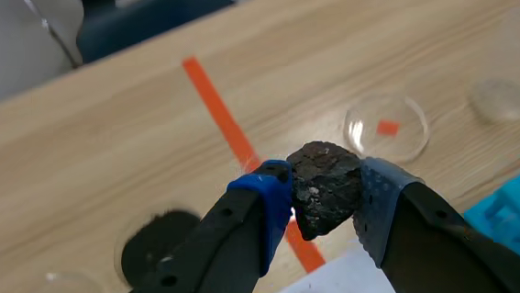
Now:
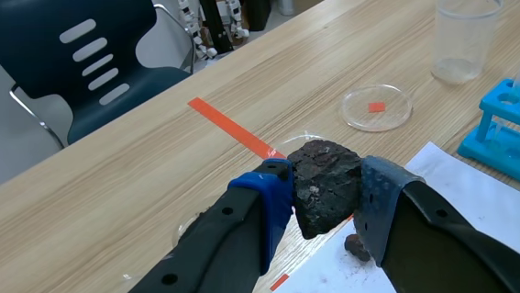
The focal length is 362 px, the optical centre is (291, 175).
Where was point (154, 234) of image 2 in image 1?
[104, 227]
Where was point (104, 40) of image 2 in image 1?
out of view
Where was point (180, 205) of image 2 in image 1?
[138, 198]
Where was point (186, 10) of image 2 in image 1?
out of view
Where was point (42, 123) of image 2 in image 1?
[44, 21]
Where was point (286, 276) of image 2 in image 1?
out of view
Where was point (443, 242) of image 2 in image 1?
on the gripper
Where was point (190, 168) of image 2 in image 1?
[161, 152]
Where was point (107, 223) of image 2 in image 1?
[61, 199]
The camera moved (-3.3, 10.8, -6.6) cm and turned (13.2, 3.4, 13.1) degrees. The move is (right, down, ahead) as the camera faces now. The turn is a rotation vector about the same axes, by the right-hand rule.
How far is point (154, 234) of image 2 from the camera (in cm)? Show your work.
In image 1: (104, 227)
Lens distortion: small
Without the rotation = (104, 227) rotated by (-13.2, -3.4, -13.1) degrees = (89, 369)
Disparity in y = 369 - 234 = 135 px
Pixels from centre = 369 - 175 = 194 px
Depth = (focal length * move down - pixels from centre * move ahead) / disparity = (362 * 10.8 - 194 * (-6.6)) / 135 = (3909.6 - (-1280.4)) / 135 = 5190 / 135 = 38.4 cm
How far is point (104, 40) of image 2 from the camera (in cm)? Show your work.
In image 1: out of view, so can't triangulate
Estimated depth: about 104.5 cm
